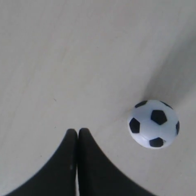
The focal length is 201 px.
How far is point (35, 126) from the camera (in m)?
0.180
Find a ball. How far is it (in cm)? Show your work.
Location: (153, 123)
Edges: (139, 143), (167, 104)
Apparent span = sqrt((167 - 139)**2 + (143 - 104)**2) = 48 px
Actual span ~ 3.4 cm
Distance = focal length * actual span / apparent span = 201 * 3.4 / 48 = 14.2 cm
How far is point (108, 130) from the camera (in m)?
0.172
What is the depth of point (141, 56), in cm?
15.7
